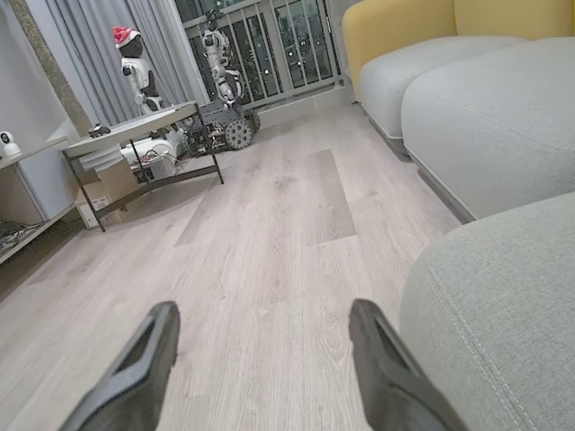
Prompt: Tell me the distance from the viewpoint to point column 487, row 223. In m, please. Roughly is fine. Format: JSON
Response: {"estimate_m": 0.5}

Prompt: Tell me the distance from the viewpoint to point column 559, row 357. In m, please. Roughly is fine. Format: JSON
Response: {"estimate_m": 0.3}

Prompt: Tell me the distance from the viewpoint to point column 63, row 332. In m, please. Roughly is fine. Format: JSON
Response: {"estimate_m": 1.3}

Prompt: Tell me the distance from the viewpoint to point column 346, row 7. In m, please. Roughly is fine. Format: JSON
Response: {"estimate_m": 3.5}

